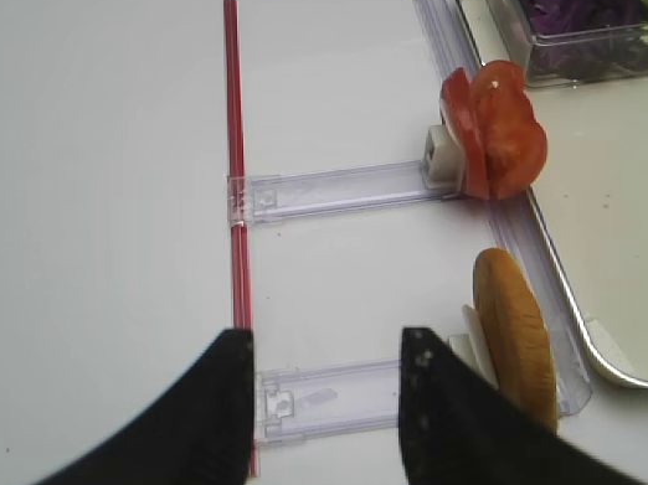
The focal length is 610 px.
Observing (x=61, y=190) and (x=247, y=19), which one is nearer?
(x=61, y=190)

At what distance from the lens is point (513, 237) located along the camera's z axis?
0.355 metres

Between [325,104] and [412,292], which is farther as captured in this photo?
[325,104]

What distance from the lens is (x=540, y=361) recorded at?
23.2 cm

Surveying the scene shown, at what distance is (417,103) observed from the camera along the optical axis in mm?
417

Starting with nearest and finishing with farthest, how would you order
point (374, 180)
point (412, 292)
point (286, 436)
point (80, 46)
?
point (286, 436) → point (412, 292) → point (374, 180) → point (80, 46)

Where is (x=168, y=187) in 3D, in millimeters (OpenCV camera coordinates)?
(-99, -35, 387)

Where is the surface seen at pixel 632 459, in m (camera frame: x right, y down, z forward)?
(0.146, 0.103, 0.293)

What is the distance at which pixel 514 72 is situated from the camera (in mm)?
341

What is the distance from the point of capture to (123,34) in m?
0.465

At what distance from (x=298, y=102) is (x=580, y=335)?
0.769ft

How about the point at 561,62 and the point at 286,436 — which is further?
the point at 561,62

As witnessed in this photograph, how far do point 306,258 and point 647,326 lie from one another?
18.7cm

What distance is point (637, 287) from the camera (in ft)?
1.101

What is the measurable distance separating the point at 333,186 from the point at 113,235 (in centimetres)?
13.8

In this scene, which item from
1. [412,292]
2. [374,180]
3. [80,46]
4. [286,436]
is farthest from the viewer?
[80,46]

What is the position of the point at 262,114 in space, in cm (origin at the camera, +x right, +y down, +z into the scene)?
(-4.2, -8.8, 41.7)

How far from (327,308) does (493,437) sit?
0.263 meters

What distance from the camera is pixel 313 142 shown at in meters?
0.402

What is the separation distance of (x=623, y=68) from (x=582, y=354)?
211 millimetres

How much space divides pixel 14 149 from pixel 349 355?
26.7 centimetres

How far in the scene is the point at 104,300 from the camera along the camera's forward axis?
0.348m

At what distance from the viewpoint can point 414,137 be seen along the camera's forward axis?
402 mm
